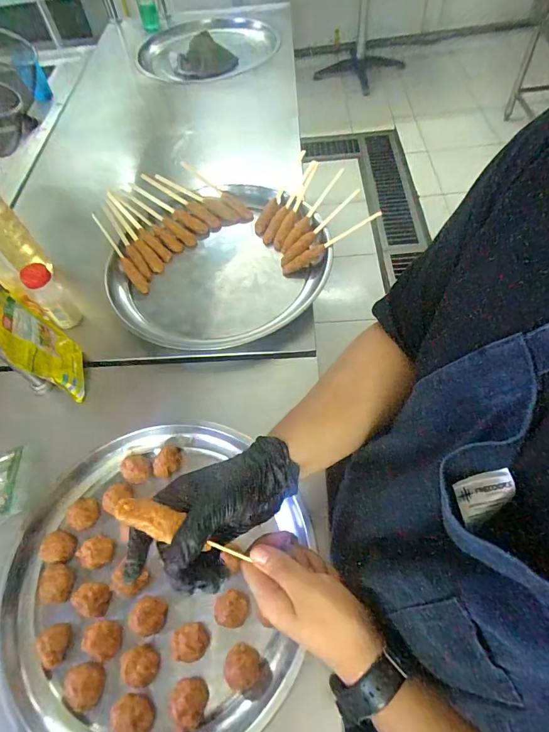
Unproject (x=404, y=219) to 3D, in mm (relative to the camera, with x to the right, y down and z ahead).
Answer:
(504, -568, 1571)

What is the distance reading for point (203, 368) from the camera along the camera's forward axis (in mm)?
704

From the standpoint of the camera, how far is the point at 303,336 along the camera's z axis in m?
0.700

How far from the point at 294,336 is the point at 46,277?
1.440ft

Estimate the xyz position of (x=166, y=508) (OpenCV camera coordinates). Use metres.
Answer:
(-0.089, 0.117, 0.333)

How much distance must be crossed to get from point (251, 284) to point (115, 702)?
64.0cm

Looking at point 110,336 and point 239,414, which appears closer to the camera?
point 239,414

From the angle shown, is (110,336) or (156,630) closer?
(156,630)

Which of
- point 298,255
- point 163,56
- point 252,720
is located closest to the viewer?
point 252,720

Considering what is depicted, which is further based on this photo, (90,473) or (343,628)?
(90,473)

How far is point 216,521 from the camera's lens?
320mm

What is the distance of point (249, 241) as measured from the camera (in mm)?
865

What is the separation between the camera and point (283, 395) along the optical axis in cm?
69.9

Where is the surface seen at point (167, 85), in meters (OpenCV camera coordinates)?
(-0.354, -0.926, 1.341)

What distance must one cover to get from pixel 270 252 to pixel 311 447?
1.798ft

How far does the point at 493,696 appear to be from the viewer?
8.95 inches

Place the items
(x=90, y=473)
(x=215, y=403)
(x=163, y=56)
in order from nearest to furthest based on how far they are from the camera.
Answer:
(x=90, y=473) < (x=215, y=403) < (x=163, y=56)

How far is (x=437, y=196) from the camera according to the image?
220.9 cm

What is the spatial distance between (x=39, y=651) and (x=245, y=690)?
249mm

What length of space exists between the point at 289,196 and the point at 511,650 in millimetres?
835

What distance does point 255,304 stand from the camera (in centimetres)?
75.7

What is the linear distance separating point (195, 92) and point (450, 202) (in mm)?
1523

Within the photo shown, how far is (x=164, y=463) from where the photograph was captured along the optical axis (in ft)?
1.907
